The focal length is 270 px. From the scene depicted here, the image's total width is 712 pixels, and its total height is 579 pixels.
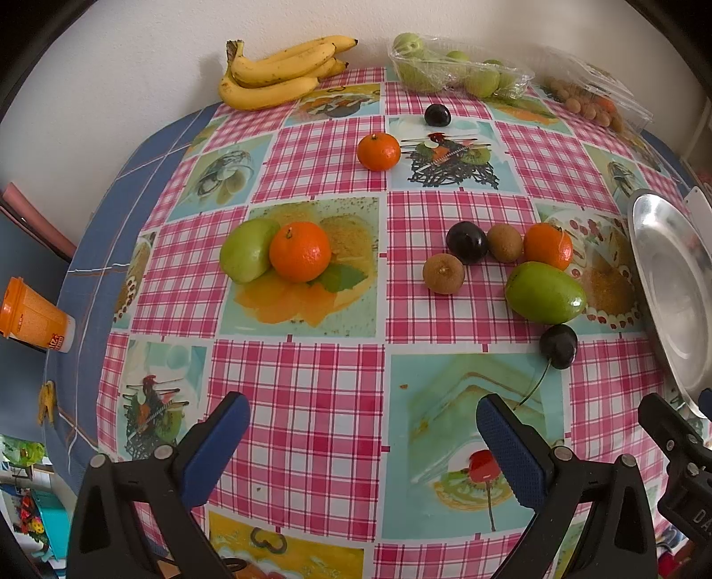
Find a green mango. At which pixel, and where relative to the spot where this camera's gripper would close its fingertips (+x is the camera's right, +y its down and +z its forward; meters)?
[545,292], offset (0.105, -0.047, -0.001)

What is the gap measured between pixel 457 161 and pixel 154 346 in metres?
0.318

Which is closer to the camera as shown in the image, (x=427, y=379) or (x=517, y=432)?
(x=517, y=432)

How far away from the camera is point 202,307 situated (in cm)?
19.3

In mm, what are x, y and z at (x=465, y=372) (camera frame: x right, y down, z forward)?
(62, 35, 151)

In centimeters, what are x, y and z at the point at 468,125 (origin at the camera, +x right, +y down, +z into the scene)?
(11.6, -20.2, 22.7)

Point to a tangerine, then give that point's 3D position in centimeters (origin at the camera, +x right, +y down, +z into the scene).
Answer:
(548,246), at (11.8, -4.2, 13.9)

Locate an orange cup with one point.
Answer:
[31,316]

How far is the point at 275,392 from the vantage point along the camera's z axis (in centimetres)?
16.3

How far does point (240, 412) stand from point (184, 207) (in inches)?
10.45

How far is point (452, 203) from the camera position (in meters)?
0.193

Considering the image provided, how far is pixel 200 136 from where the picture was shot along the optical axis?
310 mm

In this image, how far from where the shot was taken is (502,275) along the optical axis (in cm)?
16.9

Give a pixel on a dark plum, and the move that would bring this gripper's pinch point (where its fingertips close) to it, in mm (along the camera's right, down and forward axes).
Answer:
[467,243], offset (66, -78, 27)

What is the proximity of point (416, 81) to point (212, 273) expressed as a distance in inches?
12.53

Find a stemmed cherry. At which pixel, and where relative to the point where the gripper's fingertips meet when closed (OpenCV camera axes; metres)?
[559, 346], offset (0.118, -0.015, 0.000)

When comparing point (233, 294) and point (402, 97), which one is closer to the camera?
point (233, 294)

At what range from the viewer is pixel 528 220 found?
7.10 inches

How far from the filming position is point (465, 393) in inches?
5.77

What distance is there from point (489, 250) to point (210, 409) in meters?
0.222

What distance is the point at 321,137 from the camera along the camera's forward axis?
0.805ft

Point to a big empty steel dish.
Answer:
(672, 285)

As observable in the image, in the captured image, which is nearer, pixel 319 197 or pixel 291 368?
pixel 291 368
